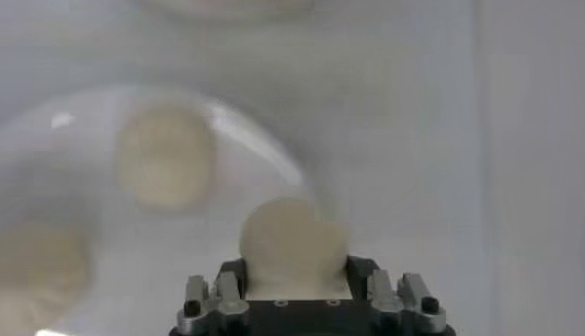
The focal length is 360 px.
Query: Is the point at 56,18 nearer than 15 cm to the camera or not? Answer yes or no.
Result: No
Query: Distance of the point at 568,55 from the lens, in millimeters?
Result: The distance from the camera to the point at 568,55 is 453 mm.
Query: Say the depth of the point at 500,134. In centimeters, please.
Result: The point at 500,134 is at a depth of 41.1 cm.
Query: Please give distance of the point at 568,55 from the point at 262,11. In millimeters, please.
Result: As the crow flies, the point at 568,55 to the point at 262,11 is 380 mm.
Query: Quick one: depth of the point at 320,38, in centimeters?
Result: The point at 320,38 sits 36.9 cm from the camera.
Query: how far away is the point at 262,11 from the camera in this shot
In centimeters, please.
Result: From the viewpoint of this photo, the point at 262,11 is 35.2 cm away.
